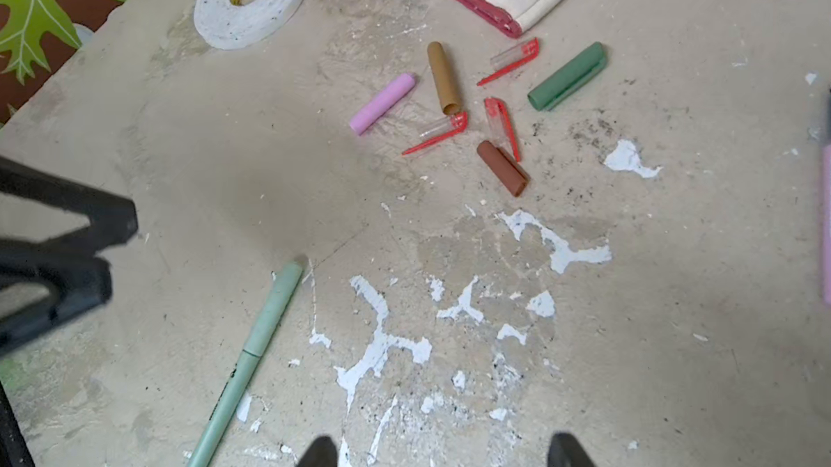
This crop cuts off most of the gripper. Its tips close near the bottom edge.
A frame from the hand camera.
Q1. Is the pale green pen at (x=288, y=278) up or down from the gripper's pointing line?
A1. down

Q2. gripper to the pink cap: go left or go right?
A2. left

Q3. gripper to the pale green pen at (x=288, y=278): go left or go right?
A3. left

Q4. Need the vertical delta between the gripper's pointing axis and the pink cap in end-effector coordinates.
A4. up by 0.003 meters

